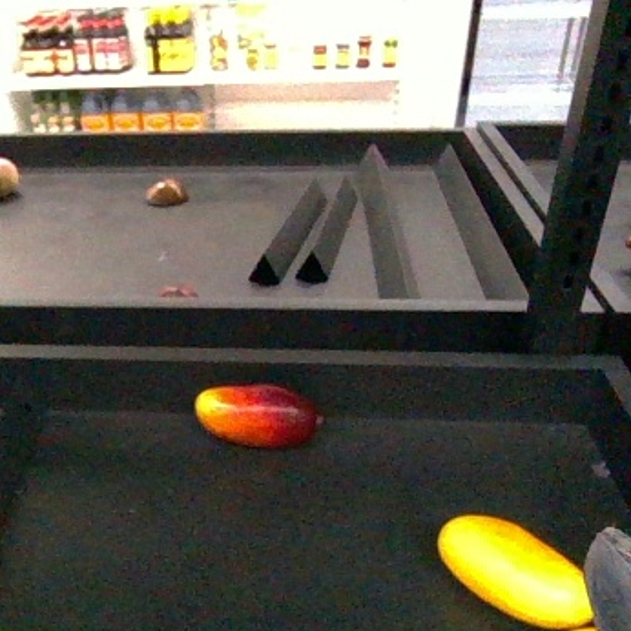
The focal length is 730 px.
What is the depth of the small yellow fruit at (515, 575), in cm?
59.0
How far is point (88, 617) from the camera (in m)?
0.595
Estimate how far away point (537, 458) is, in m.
0.759
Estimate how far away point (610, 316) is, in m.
0.789
